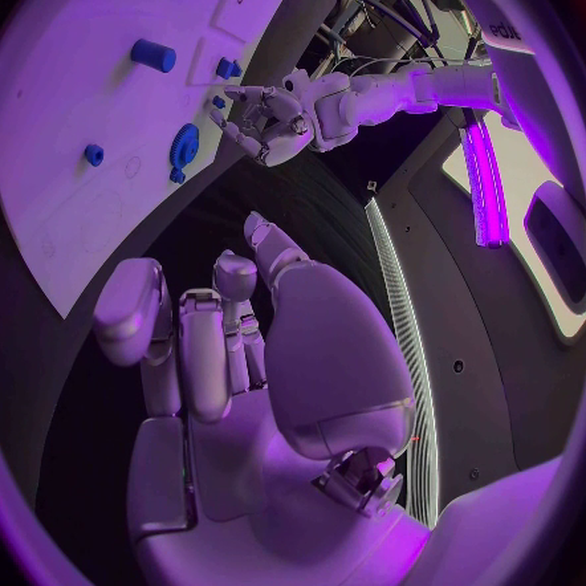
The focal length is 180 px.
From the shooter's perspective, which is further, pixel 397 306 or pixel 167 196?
pixel 397 306

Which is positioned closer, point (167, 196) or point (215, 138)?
point (167, 196)

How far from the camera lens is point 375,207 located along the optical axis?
2545 millimetres

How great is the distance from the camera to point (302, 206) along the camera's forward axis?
4.591 ft

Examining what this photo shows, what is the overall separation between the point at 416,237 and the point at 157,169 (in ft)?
7.69

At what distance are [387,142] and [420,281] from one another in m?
1.82

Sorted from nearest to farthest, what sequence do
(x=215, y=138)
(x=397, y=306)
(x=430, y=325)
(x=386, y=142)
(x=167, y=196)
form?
(x=167, y=196), (x=215, y=138), (x=430, y=325), (x=397, y=306), (x=386, y=142)

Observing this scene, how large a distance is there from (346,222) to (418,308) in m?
1.07

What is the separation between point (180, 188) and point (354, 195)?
2873 mm

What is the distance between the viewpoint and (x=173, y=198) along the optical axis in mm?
302

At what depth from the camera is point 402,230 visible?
2011 millimetres

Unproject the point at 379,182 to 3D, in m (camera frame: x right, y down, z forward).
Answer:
(1.453, -1.434, 2.533)

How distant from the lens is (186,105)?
0.16 m

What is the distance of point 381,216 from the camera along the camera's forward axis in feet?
7.87

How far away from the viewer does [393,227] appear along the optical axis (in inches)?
84.63

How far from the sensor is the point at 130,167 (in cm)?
13.3

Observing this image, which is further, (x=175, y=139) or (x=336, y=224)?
(x=336, y=224)

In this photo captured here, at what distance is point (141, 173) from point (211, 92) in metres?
0.15

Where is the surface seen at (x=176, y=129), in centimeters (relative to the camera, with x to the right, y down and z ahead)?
(-16.4, -18.8, 17.8)

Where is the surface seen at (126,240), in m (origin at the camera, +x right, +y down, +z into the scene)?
(-0.261, -0.064, 0.200)

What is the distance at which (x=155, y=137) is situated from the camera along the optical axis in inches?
5.80

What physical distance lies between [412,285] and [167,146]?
2.10 metres

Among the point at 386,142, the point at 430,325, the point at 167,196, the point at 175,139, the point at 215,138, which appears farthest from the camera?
the point at 386,142
